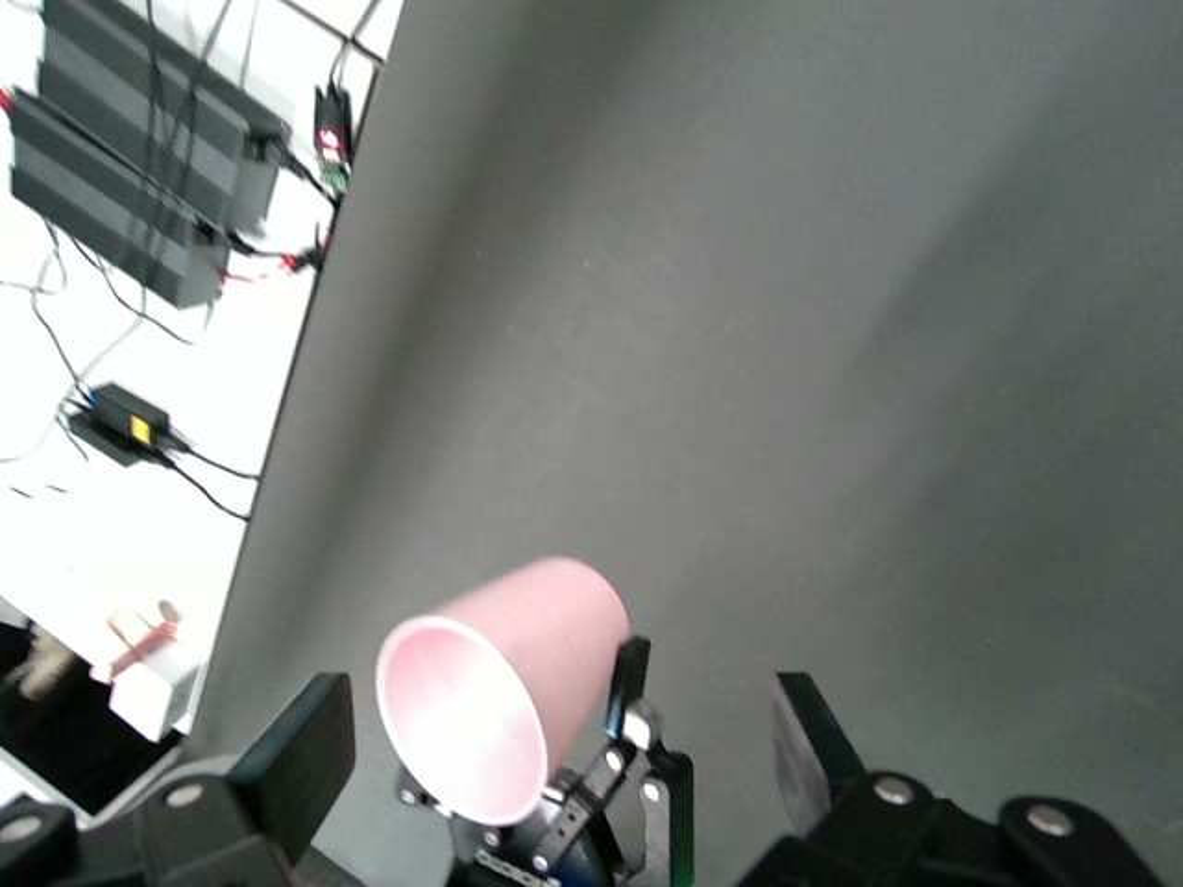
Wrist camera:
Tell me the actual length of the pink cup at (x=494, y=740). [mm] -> 101 millimetres
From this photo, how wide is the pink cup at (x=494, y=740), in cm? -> 7.2 centimetres
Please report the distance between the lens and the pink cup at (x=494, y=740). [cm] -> 27.8 centimetres
